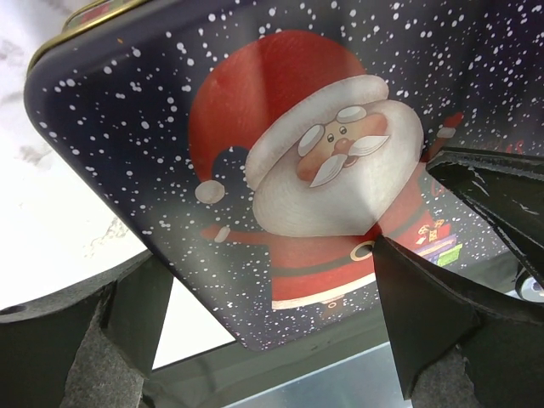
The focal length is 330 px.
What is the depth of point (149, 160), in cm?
8.9
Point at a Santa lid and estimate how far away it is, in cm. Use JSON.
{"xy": [287, 82], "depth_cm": 8.8}
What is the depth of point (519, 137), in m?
0.13
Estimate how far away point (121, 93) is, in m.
0.08
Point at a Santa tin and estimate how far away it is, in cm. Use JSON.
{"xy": [333, 167], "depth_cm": 11.1}
